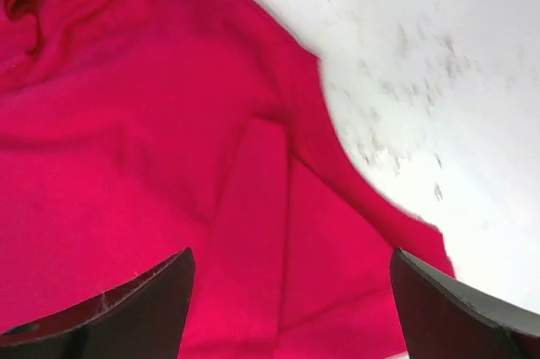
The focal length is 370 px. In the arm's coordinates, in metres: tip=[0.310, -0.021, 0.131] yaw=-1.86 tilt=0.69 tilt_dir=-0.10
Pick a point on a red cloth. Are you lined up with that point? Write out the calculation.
Red cloth: at (166, 127)
Spot straight below the gripper: (317, 208)
Gap right in the image ≈ -0.112 m
Gap up in the image ≈ 0.057 m
Image right, in the arm's axes = (cos(yaw), sin(yaw)) = (cos(-1.86), sin(-1.86)) = (-0.285, -0.958)
Image up, in the arm's axes = (-sin(yaw), cos(yaw)) = (0.958, -0.285)
Move = gap right * image right + gap up * image up = -0.112 * (-0.285, -0.958) + 0.057 * (0.958, -0.285) = (0.087, 0.091) m
New position = tip + move = (0.310, -0.021) + (0.087, 0.091) = (0.397, 0.070) m
Distance to move = sqrt(0.087^2 + 0.091^2) = 0.126 m
Lined up (within 0.02 m)? 0.126 >= 0.02, so no
